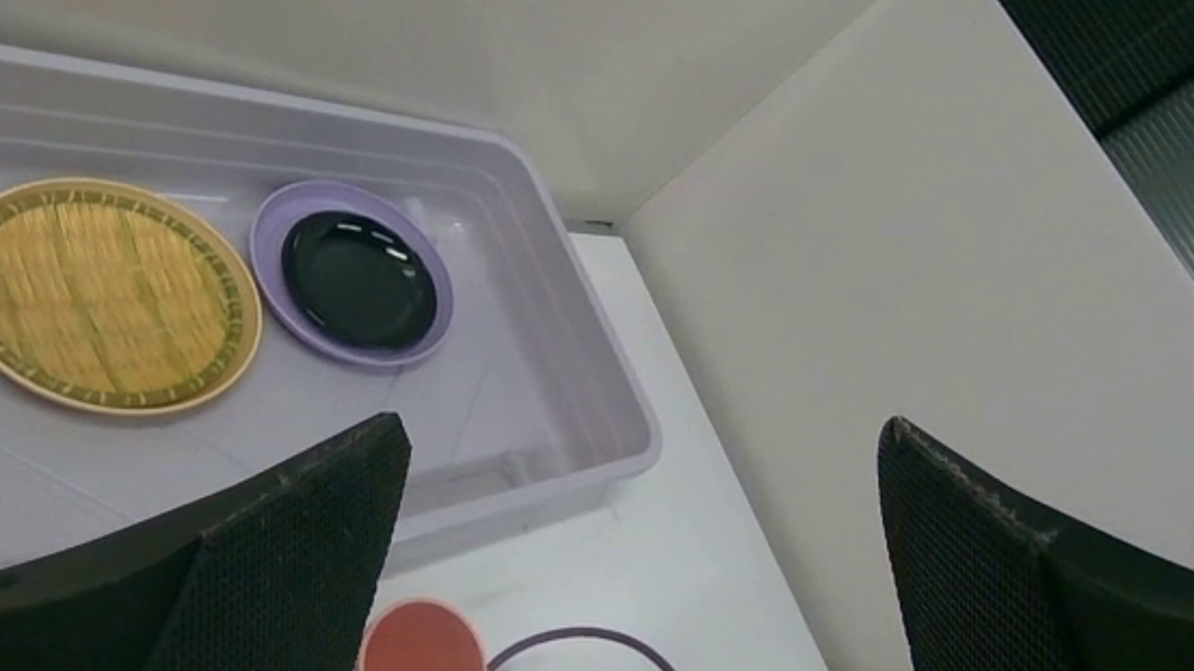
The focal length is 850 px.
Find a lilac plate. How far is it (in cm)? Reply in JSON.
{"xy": [297, 202], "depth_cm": 77.5}
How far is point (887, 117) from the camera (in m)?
0.963
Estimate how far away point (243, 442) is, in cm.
64.2
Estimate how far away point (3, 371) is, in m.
0.532
